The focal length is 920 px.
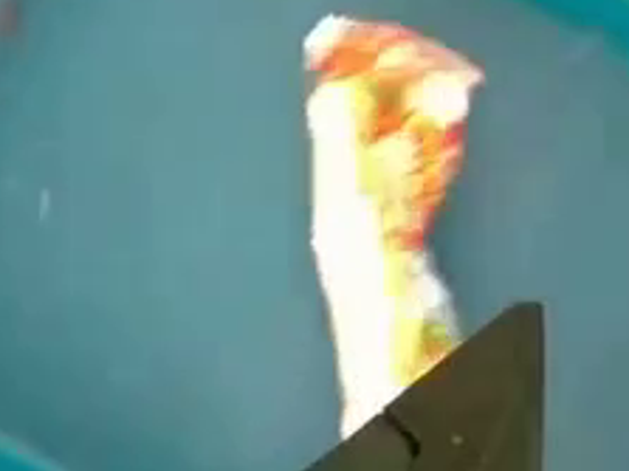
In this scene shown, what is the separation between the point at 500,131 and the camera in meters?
0.23

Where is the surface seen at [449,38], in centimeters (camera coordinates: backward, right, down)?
(-23.1, 3.5, -5.1)

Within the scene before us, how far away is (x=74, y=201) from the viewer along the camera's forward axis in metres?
0.26

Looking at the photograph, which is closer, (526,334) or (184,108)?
(526,334)

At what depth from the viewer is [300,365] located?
0.25m

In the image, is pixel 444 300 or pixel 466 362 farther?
pixel 444 300

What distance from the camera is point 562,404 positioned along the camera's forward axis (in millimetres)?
232

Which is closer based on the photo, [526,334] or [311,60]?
[526,334]

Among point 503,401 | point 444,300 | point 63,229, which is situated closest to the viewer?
point 503,401

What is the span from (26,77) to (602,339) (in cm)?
16.4

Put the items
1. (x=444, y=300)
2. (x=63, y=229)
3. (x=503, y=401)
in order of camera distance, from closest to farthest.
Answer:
(x=503, y=401), (x=444, y=300), (x=63, y=229)

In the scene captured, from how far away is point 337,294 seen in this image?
238mm

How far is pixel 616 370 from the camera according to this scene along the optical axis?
0.23 metres

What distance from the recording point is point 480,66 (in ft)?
0.75

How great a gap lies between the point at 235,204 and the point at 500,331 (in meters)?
0.16

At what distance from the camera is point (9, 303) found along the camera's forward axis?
0.860ft

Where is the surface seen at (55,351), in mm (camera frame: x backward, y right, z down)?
(-260, -65, 30)

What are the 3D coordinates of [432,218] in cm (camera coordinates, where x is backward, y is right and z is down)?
(-23.6, 3.1, -0.4)

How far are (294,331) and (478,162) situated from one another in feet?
0.21

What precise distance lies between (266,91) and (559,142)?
0.08 metres

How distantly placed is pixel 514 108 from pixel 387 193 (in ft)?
0.13

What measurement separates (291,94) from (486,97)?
0.05m

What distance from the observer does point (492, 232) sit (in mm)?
233
